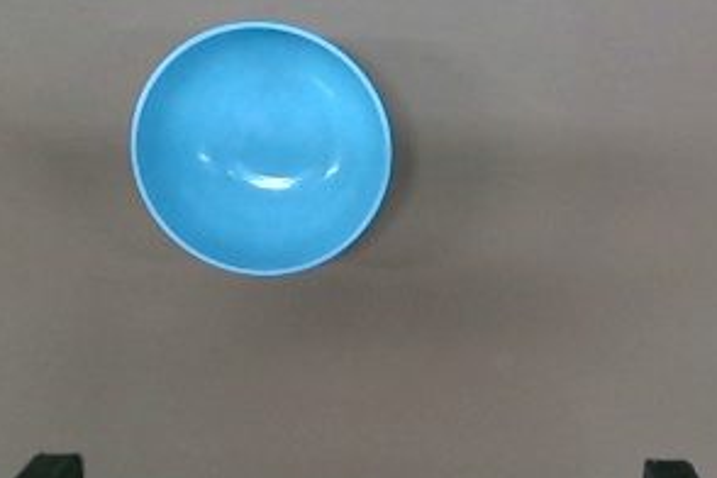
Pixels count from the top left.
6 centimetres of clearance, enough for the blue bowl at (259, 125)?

No.

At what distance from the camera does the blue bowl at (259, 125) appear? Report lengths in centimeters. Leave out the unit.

53.3

